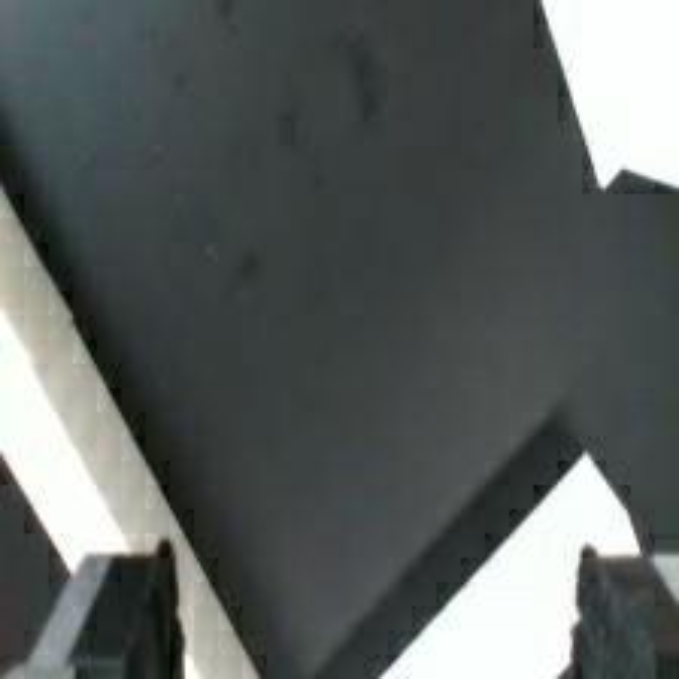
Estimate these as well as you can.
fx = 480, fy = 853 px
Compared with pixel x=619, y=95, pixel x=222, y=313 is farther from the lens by 3.1 cm.
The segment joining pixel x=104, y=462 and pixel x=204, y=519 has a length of 4.4 cm.
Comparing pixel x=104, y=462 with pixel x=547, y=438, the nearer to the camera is pixel x=104, y=462.
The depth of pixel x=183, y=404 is 19.7 cm.
